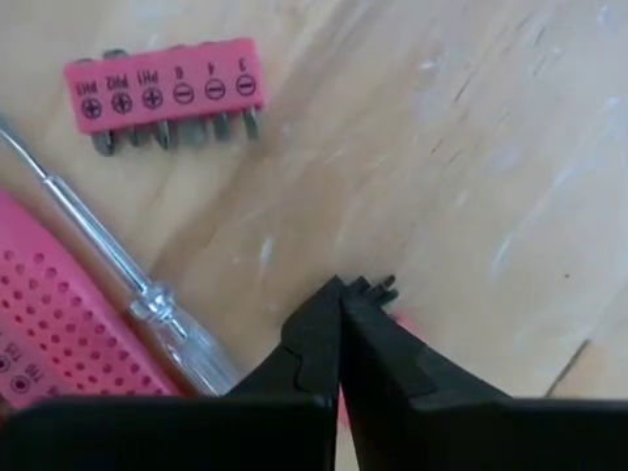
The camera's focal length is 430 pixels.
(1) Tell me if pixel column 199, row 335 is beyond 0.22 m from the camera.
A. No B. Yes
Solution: A
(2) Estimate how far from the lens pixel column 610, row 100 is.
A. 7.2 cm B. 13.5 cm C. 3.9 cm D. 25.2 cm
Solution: B
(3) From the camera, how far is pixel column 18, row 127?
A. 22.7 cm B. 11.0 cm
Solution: B
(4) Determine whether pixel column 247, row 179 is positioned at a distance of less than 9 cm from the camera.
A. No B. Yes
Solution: A
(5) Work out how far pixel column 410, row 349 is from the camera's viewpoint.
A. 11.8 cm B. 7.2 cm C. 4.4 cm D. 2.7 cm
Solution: B
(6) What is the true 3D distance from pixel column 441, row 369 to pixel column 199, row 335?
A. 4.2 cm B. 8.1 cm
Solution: B
